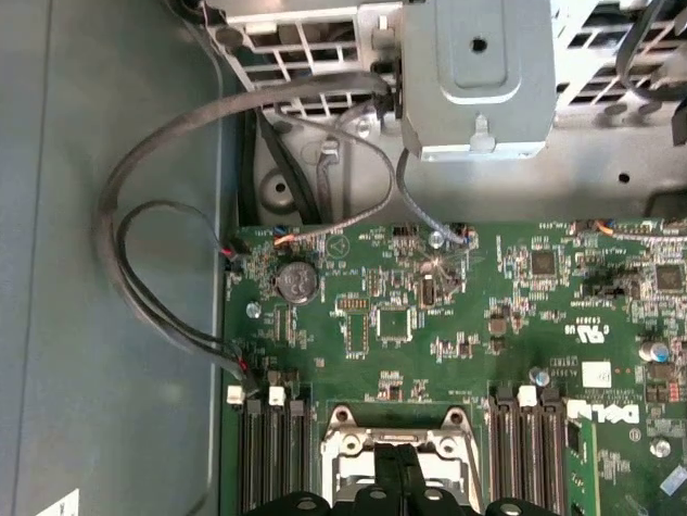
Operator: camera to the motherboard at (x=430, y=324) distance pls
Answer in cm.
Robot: The estimated depth of the motherboard at (x=430, y=324) from the camera is 21.5 cm.
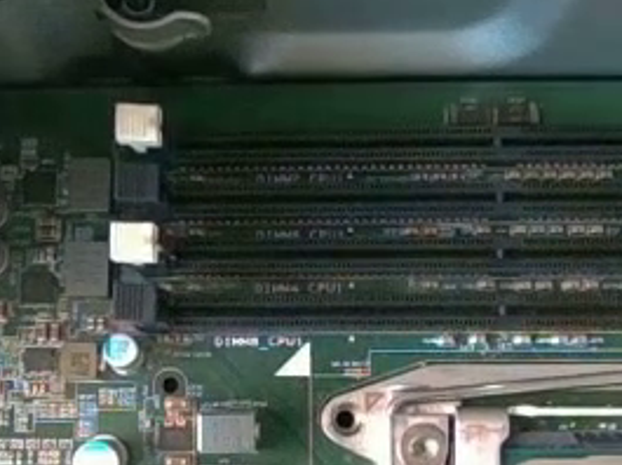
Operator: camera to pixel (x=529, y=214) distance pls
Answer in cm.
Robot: The estimated depth of pixel (x=529, y=214) from the camera is 17.3 cm.
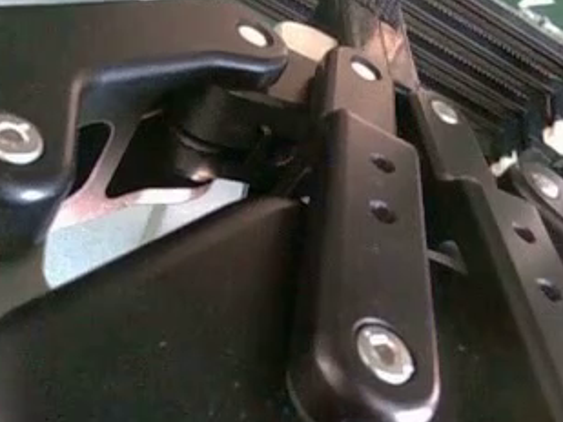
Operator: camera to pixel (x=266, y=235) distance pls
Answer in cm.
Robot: The estimated depth of pixel (x=266, y=235) from the camera is 7.7 cm.
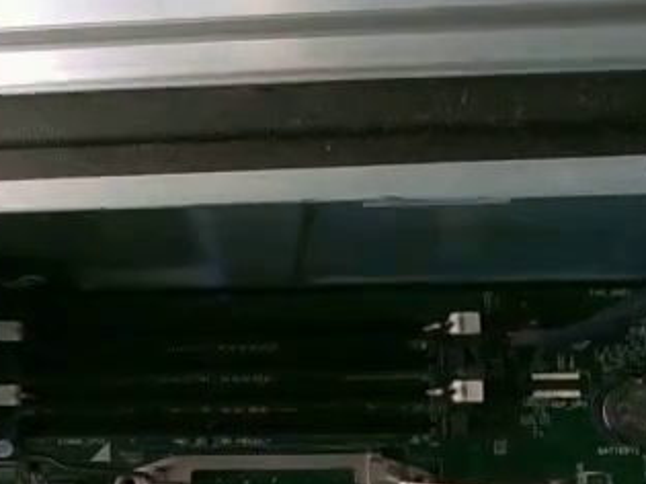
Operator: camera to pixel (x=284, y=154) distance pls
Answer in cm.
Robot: The estimated depth of pixel (x=284, y=154) from the camera is 12.5 cm.
